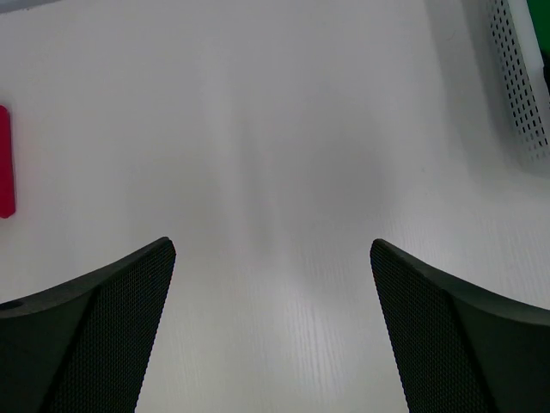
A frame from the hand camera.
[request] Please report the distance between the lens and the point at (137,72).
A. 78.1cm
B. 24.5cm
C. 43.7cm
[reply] C. 43.7cm
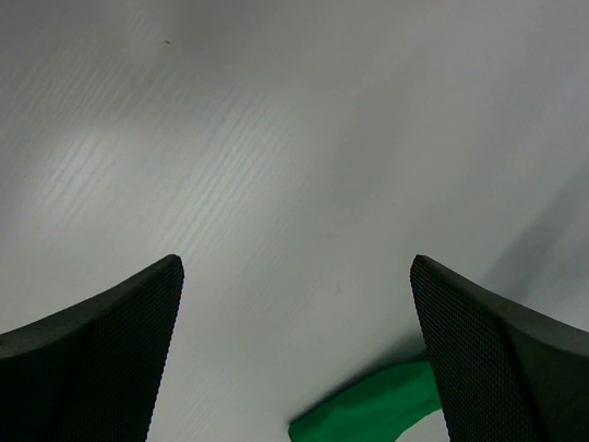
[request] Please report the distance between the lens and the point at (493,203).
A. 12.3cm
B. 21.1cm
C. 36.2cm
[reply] C. 36.2cm
